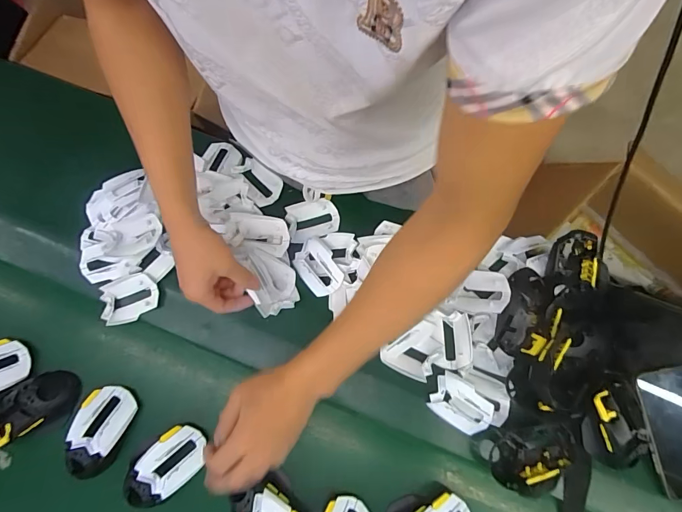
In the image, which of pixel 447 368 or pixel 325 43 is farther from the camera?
pixel 447 368

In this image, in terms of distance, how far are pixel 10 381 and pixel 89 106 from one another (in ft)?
1.611

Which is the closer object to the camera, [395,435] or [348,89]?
[348,89]

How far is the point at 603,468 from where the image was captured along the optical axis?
0.495 meters

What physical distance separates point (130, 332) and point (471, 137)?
20.90 inches

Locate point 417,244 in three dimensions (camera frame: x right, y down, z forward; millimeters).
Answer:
(67, -10, 339)

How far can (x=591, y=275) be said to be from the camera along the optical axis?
52.8 centimetres

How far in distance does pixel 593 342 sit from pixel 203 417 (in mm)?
529

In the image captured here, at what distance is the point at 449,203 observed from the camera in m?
0.312

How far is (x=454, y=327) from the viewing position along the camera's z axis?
52.8 cm

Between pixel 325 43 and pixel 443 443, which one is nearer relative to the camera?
pixel 325 43

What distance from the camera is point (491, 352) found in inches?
20.55

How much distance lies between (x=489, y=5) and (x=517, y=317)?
40.8 cm

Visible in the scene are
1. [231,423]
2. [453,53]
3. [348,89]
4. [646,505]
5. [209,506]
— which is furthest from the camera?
[209,506]

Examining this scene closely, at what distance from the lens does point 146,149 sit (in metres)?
0.398

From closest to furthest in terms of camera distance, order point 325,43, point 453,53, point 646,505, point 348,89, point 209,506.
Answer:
point 453,53 < point 325,43 < point 348,89 < point 646,505 < point 209,506

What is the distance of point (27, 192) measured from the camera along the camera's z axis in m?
0.592

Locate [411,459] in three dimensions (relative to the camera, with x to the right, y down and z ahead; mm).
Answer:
(96, 278, 536)

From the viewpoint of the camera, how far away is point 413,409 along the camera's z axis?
549 mm

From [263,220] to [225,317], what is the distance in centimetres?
14.5

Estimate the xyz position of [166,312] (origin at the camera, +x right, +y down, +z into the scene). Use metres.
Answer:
(-0.245, 0.079, 0.547)

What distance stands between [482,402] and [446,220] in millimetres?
300

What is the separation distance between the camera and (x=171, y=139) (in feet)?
1.344
